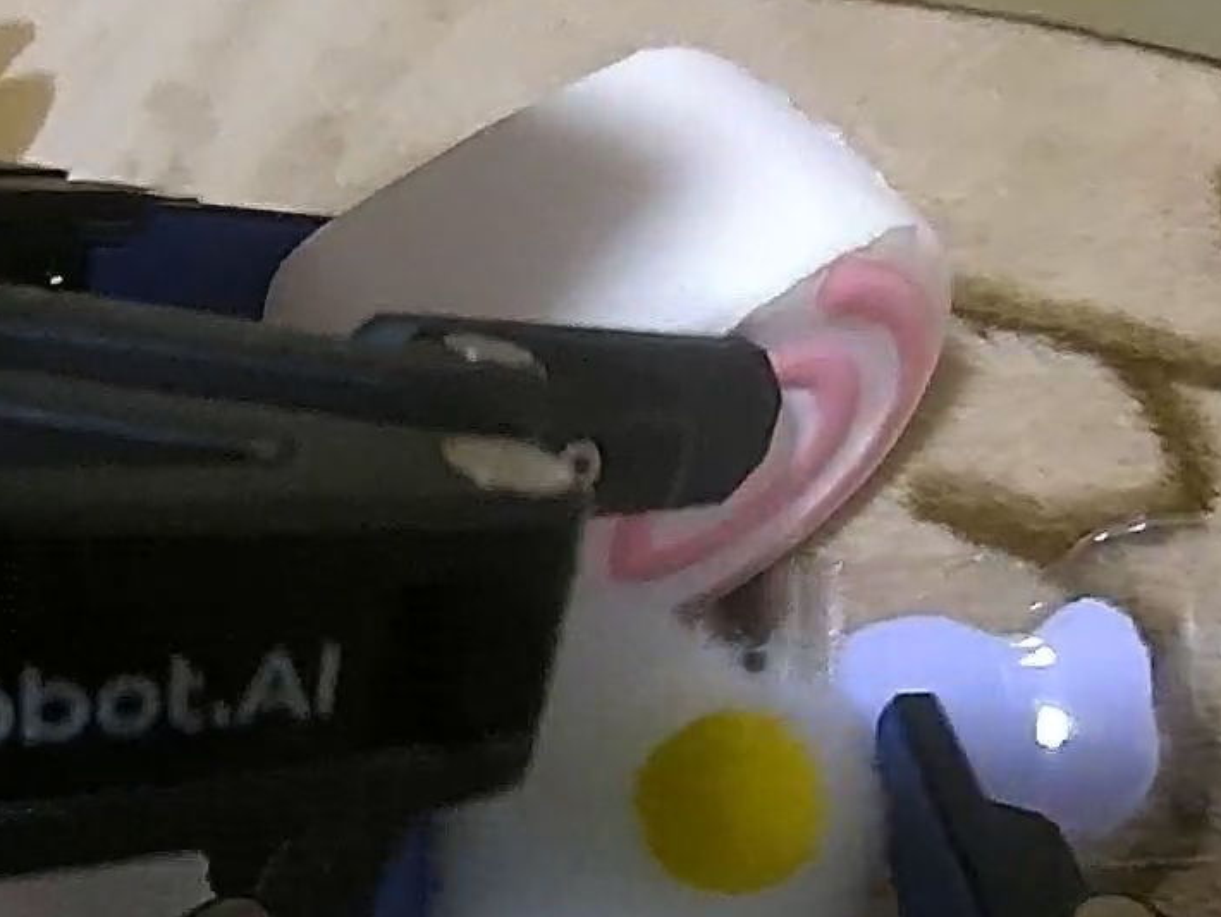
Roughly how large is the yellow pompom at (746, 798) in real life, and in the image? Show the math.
True size ≈ 1.9 cm
Edges: (643, 833), (819, 774)
Apparent size = √((819 - 643)² + (833 - 774)²) = 186 px
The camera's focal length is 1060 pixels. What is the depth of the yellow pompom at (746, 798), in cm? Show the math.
Distance = focal length × true size / apparent size = 1060 × 1.9 / 186 = 10.8 cm
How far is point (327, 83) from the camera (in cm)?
21.3
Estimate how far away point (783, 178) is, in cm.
12.0
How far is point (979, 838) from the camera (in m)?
0.09
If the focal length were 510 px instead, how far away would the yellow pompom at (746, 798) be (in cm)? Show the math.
Distance = focal length × true size / apparent size = 510 × 1.9 / 186 = 5.2 cm
